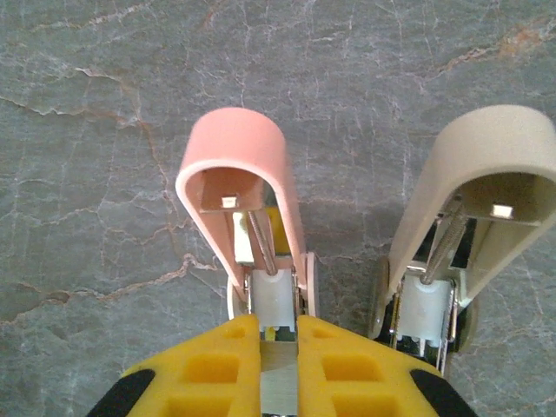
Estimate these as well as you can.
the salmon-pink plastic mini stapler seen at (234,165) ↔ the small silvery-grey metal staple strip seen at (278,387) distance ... 7.0 cm.
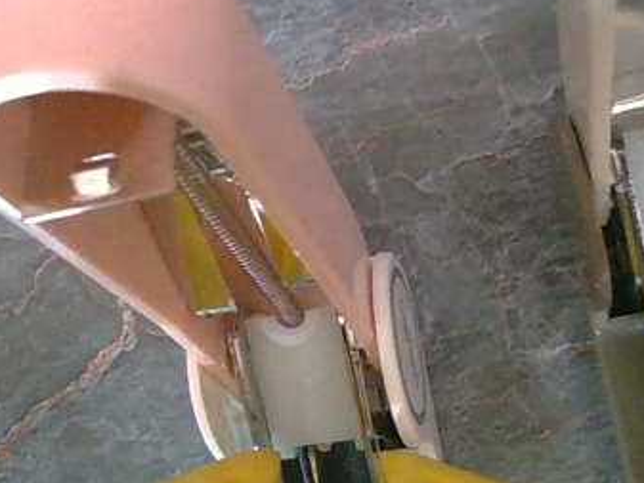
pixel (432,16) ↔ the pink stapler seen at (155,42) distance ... 6.9 cm.
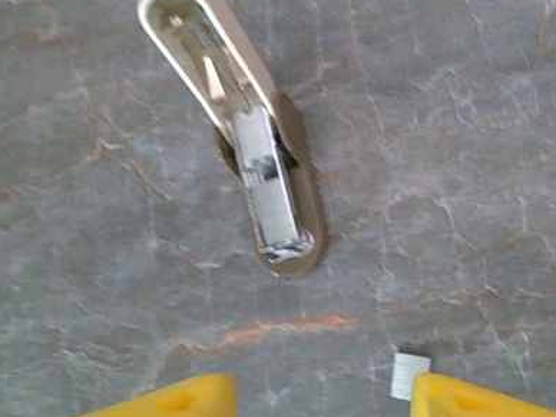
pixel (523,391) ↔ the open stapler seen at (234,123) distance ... 13.4 cm.
